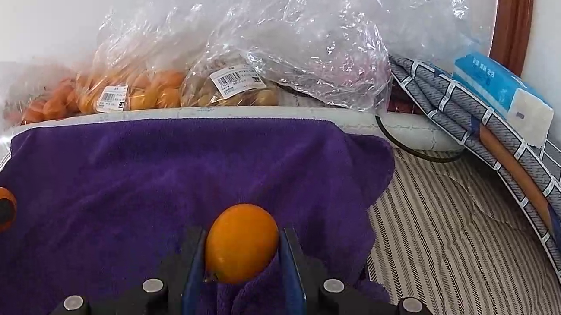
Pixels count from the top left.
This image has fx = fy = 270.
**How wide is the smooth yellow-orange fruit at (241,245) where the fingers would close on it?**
To grasp the smooth yellow-orange fruit at (241,245), the gripper must open about 2.8 centimetres.

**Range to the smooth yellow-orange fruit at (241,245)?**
In camera coordinates, the smooth yellow-orange fruit at (241,245) has a depth of 10.1 centimetres.

